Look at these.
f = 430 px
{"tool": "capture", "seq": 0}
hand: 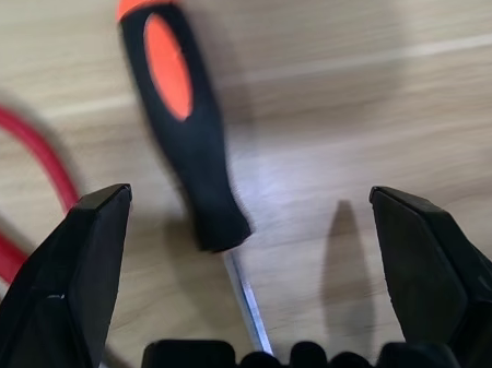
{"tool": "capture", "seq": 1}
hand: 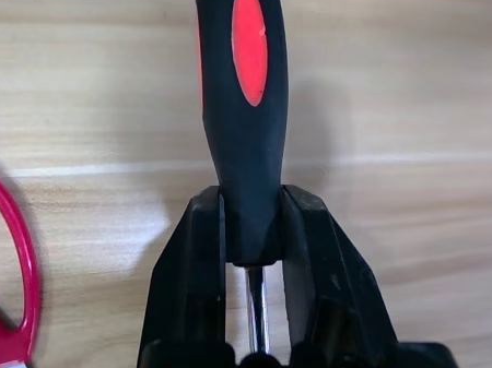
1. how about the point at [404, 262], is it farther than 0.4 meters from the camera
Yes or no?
no
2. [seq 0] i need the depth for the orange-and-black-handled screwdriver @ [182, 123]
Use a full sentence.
The orange-and-black-handled screwdriver @ [182, 123] has a depth from the camera of 0.128 meters.
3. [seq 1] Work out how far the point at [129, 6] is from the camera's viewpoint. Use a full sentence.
The point at [129, 6] lies at roughly 0.189 meters from the camera.
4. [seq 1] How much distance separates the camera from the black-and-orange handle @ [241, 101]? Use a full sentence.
From where the picture was taken, the black-and-orange handle @ [241, 101] is about 0.117 meters away.
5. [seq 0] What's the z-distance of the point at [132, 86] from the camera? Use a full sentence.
The point at [132, 86] has a depth from the camera of 0.147 meters.
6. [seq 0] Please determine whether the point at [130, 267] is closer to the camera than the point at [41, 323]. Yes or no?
no
